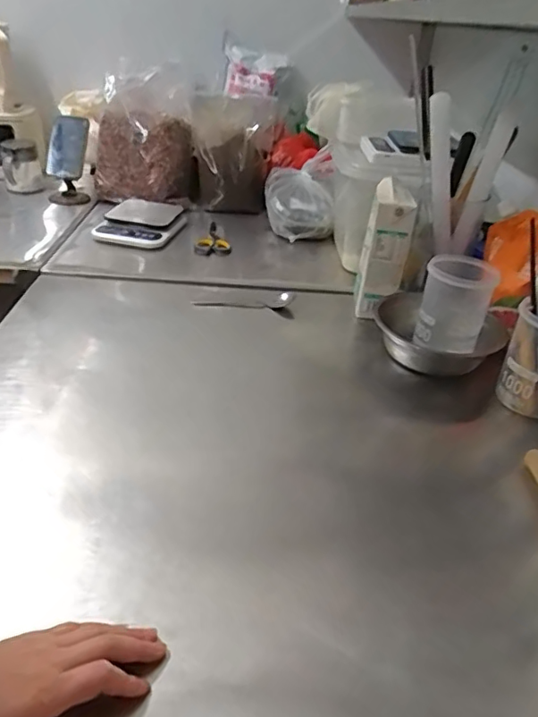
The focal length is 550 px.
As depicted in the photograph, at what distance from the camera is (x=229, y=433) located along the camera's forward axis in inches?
50.70

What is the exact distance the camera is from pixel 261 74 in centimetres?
135.1

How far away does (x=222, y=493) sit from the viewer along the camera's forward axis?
4.415ft

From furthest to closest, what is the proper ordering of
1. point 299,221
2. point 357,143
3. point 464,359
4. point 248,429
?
point 248,429 > point 299,221 > point 357,143 > point 464,359

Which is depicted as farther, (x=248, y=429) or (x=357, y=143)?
(x=248, y=429)

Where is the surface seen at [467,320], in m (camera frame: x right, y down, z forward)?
(0.318, -0.061, 0.874)

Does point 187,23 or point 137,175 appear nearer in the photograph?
point 137,175

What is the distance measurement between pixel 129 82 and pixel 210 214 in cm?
33.7

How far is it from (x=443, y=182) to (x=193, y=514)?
0.942m

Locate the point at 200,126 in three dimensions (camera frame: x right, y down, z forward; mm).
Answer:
(-158, -536, 1264)

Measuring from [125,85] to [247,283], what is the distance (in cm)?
62.0

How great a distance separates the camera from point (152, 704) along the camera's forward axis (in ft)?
1.281

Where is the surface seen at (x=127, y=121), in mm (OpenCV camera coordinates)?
(-327, -547, 1260)

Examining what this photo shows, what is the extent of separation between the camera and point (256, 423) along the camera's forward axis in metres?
1.268

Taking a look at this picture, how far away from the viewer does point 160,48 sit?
1.307 meters

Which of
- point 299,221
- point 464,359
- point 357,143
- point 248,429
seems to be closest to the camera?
point 464,359

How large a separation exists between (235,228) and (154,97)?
0.377 m

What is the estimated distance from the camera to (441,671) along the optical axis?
1.372 ft

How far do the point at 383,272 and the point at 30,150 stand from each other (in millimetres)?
943

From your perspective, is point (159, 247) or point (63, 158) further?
point (63, 158)

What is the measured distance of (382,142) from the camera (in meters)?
0.968

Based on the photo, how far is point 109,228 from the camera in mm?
1118

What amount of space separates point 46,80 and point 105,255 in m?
0.501
